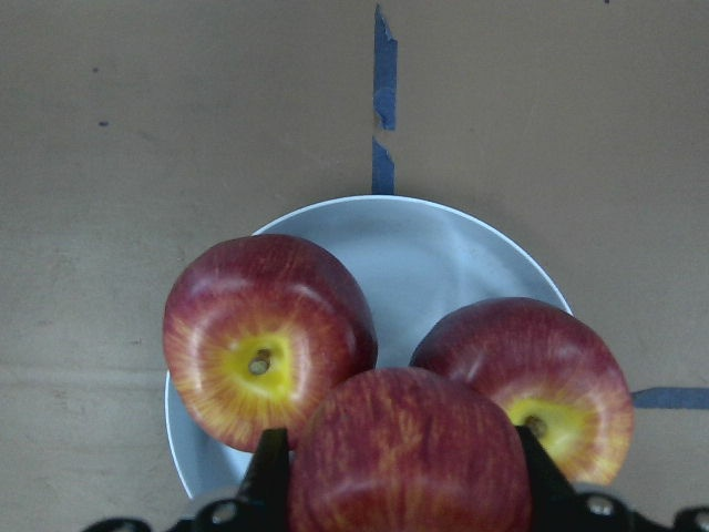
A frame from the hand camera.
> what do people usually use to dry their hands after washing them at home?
a towel
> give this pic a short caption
red apples and a pale plate
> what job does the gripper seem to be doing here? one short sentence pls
it seems to be moving an apple onto or off a plate.
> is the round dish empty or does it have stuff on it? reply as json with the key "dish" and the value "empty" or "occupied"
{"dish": "occupied"}
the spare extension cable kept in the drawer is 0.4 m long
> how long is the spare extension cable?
0.4 m
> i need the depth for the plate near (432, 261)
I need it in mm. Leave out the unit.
226
